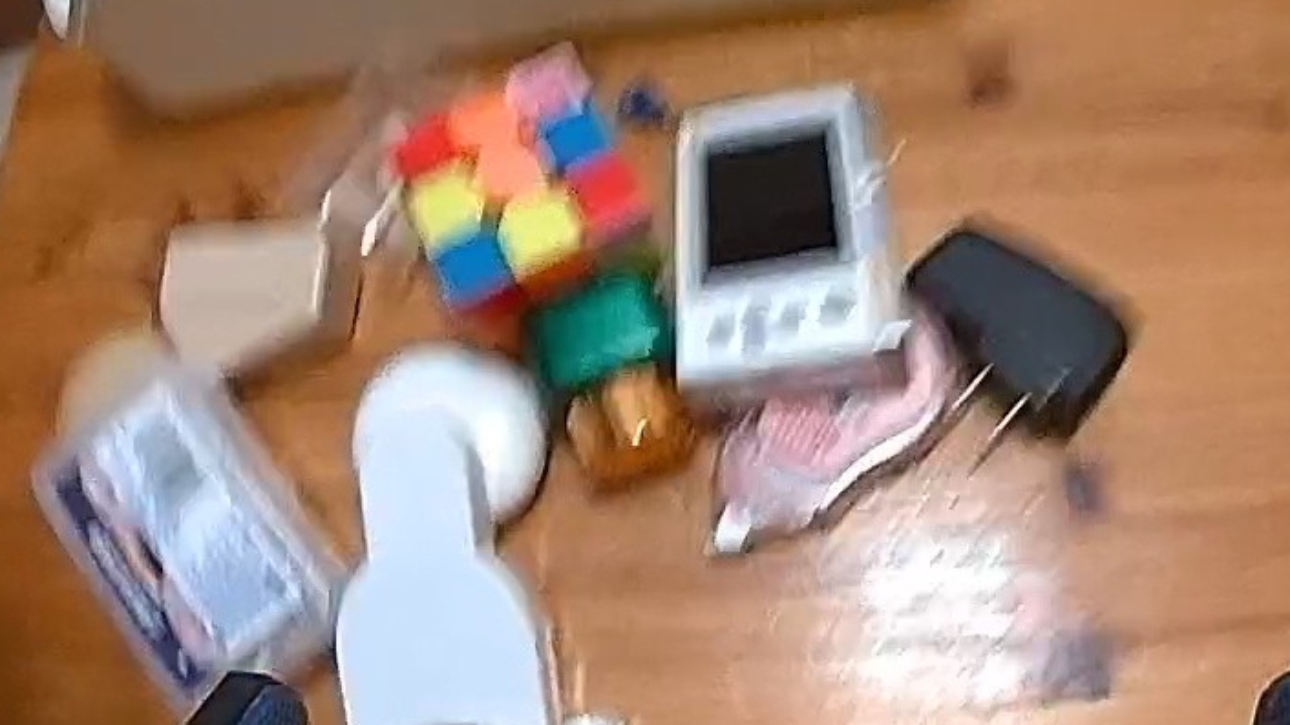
### Printed on a clear overhead transparency and flipped over, which side of the black charger would the colourful puzzle cube near (516, 198) show up on, right or left?
right

### Scanning the photo bottom row first and moving up, which gets encountered earlier, the pink wrapper or the black charger?
the pink wrapper

### If a bug swapped left and right in a detector, which object would it wrongly call the right one, the colourful puzzle cube near (516, 198) or the pink wrapper?
the colourful puzzle cube

### If a loop walks image rows from top to bottom, which of the black charger or the colourful puzzle cube near (516, 198) does it hit last?
the black charger

